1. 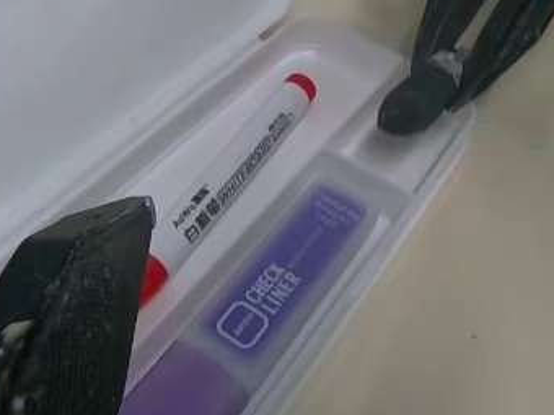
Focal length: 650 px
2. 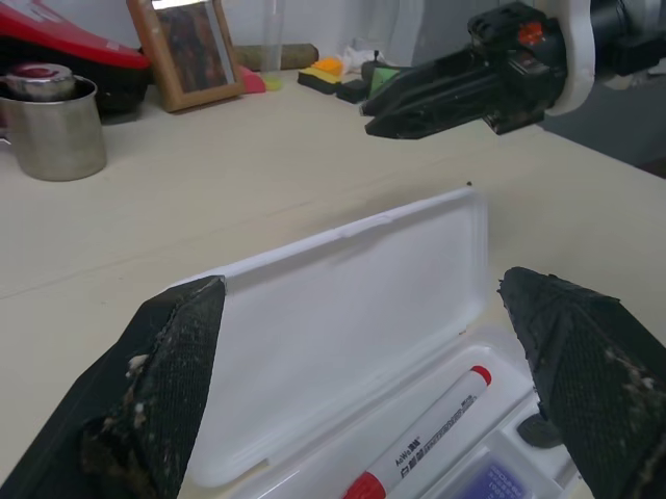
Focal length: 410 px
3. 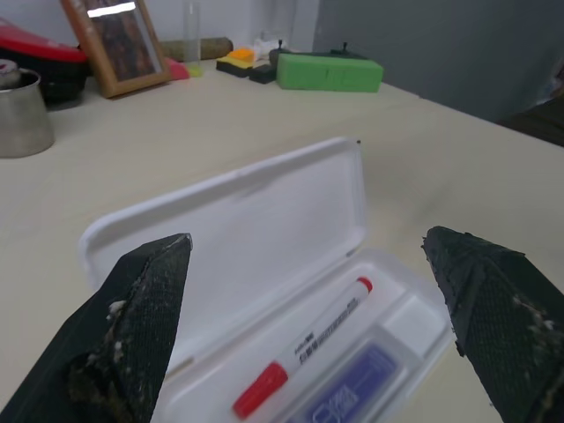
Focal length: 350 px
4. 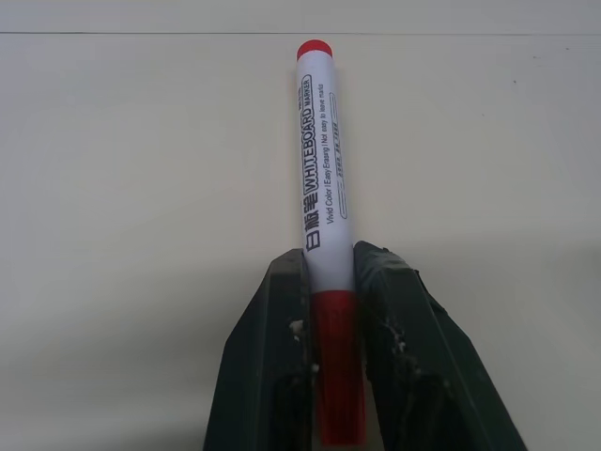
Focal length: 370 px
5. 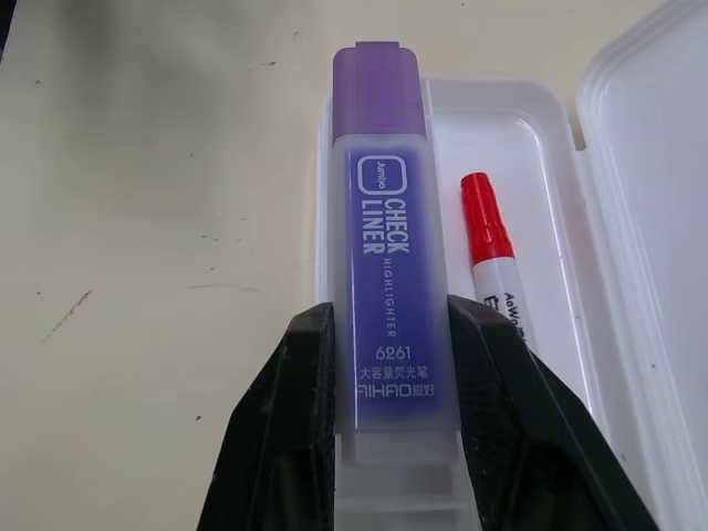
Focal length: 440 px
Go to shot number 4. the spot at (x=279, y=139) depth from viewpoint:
13 cm.
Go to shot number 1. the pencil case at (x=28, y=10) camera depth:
18 cm.
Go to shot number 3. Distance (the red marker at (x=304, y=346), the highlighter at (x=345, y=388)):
3 cm.
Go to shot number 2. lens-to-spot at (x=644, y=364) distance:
6 cm.
